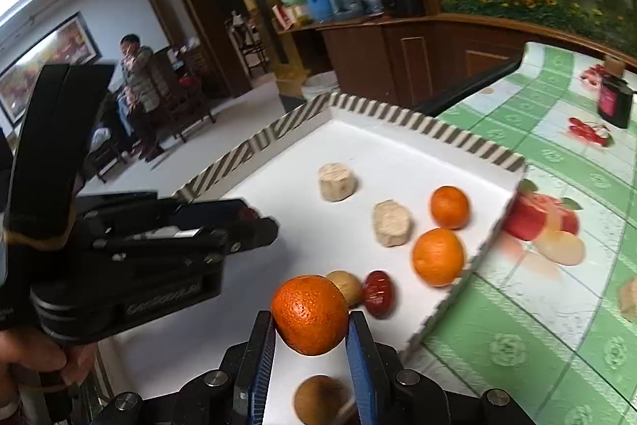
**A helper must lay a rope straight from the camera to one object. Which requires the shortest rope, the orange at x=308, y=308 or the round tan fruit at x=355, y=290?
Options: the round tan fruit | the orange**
the orange

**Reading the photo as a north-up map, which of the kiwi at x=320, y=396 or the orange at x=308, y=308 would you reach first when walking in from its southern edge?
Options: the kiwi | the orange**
the kiwi

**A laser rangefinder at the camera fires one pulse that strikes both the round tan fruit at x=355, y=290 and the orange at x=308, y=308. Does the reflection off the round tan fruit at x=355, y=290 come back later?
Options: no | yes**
yes

